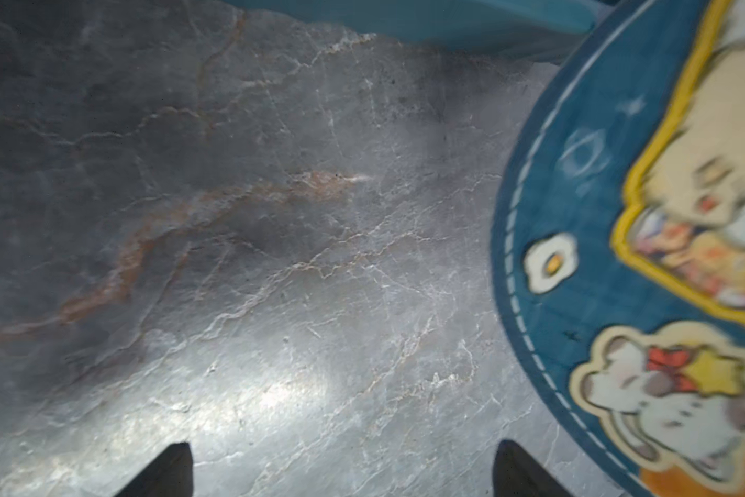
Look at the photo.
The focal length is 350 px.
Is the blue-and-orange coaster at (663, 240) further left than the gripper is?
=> nope
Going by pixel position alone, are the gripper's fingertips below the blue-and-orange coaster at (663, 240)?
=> yep
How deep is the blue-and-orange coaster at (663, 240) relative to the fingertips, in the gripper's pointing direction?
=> 0.019m
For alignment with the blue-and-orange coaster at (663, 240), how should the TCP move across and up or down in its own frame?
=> right 0.083m / up 0.053m
